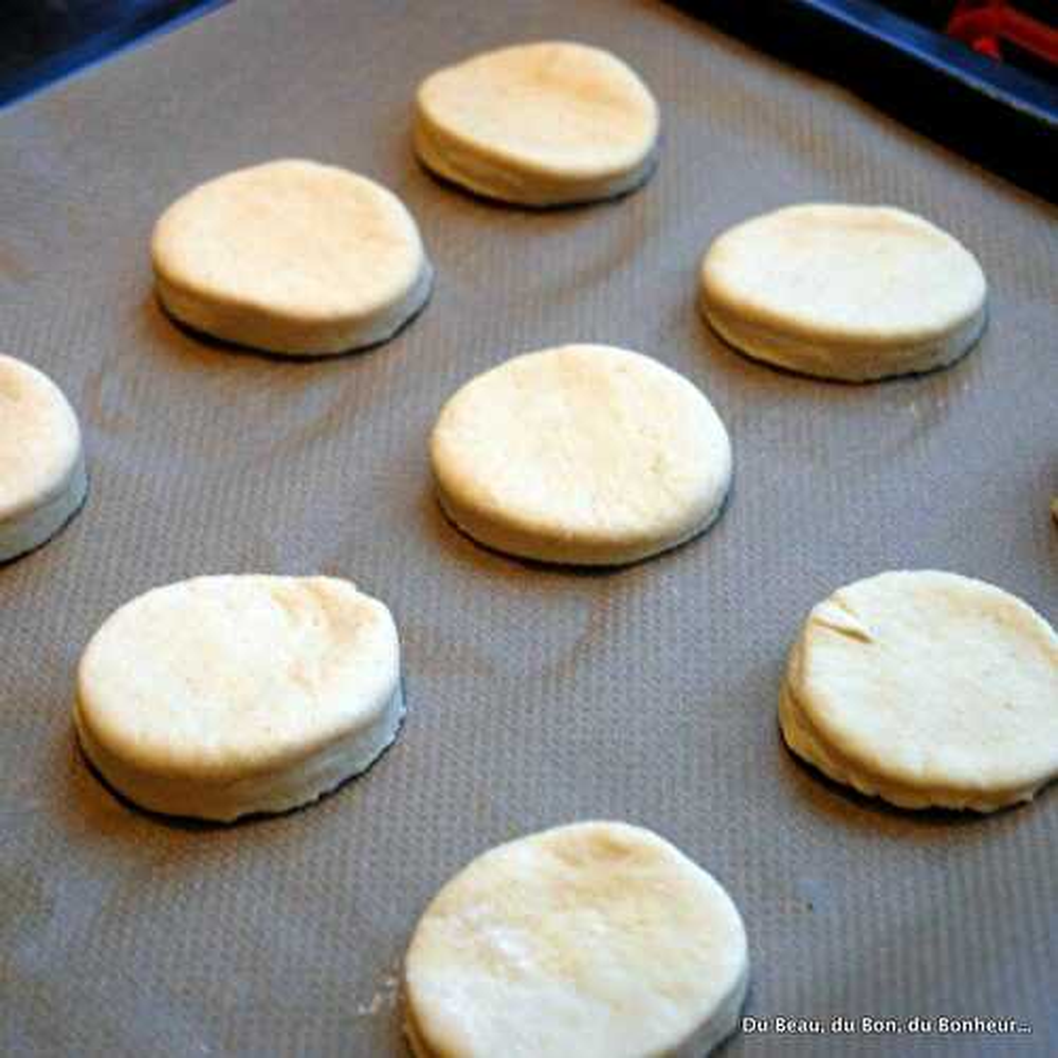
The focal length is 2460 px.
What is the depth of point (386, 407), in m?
0.56
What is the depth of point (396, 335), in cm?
57.8
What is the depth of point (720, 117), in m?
0.64
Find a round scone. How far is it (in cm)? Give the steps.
Location: (240, 695)
Endpoints: (75, 720), (396, 665)
Span in the image = √((396 - 75)² + (720 - 665)²) = 326 px
Physical span ≈ 6.4 cm
Distance = focal length · physical span / span in the image = 2460 · 6.4 / 326 = 48.3 cm
